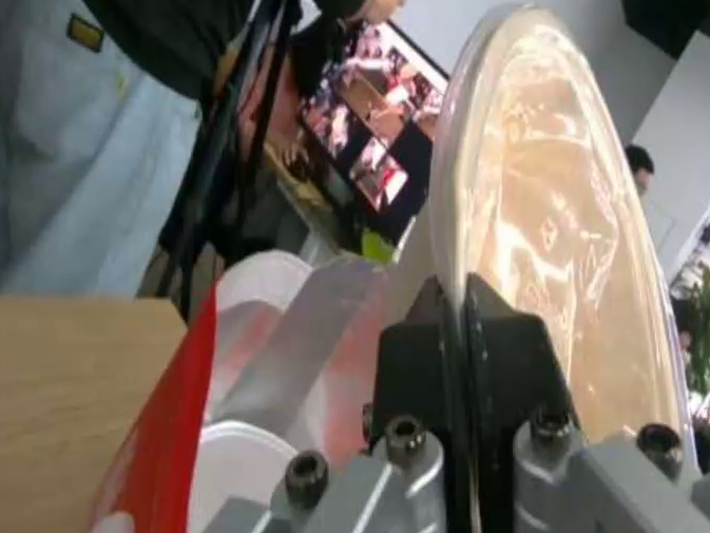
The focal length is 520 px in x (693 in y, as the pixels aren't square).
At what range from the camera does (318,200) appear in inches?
59.91

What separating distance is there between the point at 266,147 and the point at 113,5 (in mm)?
763

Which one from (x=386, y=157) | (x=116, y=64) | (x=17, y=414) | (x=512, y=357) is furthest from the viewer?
(x=386, y=157)

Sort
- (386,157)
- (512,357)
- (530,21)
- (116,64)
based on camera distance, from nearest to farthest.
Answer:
(512,357) → (530,21) → (116,64) → (386,157)

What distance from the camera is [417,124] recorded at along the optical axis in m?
1.385

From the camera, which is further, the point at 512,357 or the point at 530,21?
the point at 530,21

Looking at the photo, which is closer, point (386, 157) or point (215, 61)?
point (215, 61)

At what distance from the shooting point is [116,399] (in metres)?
0.560

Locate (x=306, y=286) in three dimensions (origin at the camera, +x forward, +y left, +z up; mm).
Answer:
(323, 29, -10)

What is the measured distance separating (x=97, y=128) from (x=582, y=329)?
871 mm

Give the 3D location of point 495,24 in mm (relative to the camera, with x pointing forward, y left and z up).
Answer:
(176, -50, 64)

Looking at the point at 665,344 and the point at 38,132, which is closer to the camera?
the point at 665,344

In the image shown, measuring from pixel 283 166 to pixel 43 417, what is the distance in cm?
111.3

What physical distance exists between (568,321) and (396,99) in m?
1.264

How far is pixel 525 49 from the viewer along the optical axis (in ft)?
0.634

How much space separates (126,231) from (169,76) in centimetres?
24.9

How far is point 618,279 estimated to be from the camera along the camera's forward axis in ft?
0.732

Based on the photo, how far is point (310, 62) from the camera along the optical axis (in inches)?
60.50

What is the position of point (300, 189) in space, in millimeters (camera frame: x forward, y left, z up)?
(1534, 154, 169)

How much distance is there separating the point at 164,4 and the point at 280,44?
0.336 metres

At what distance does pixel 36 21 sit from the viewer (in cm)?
85.0

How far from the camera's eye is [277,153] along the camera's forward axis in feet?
5.204

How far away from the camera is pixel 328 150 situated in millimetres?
1511
